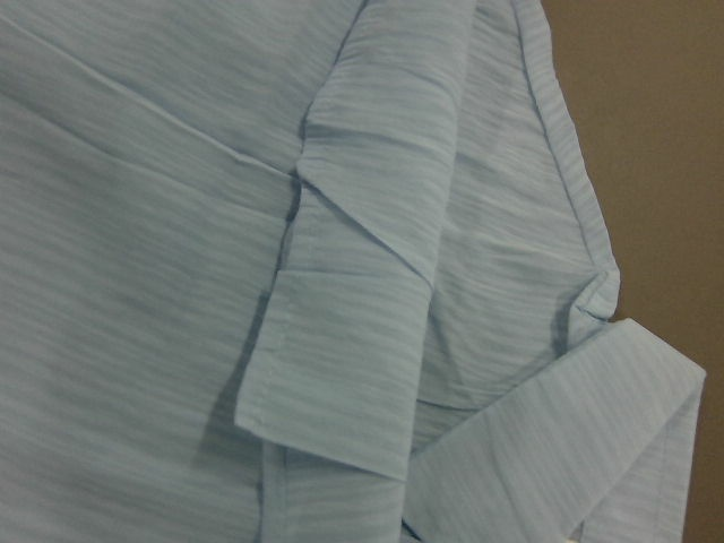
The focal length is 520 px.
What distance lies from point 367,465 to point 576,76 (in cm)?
19.6

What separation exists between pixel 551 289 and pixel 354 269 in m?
0.08

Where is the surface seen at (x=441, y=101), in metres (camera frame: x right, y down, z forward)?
(0.032, -0.069, 0.214)

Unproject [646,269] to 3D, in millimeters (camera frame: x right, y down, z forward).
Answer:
(121, 0, 223)

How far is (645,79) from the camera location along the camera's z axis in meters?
0.25

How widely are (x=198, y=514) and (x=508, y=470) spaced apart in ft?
0.35

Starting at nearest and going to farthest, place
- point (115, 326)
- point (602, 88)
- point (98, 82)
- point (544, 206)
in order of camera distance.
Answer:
1. point (115, 326)
2. point (98, 82)
3. point (544, 206)
4. point (602, 88)

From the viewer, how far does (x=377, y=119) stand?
21.1 cm

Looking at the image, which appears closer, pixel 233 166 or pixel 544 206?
pixel 233 166

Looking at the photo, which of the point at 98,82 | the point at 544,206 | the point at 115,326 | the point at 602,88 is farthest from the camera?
the point at 602,88

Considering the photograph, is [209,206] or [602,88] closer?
[209,206]

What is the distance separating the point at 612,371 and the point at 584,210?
68 millimetres

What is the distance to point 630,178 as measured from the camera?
23.4cm

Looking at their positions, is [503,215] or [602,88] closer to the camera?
[503,215]

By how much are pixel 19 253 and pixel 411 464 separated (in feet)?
0.49

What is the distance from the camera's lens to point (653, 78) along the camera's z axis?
252 mm

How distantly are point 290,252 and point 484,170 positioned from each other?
0.09 meters

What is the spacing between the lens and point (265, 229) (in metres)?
0.19

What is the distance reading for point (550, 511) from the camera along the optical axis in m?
0.19

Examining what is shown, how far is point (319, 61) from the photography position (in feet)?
0.72

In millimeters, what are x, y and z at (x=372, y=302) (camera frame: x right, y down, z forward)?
(3, 12, 188)

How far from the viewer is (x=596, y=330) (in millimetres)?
209

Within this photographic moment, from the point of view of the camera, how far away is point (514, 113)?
9.09 inches
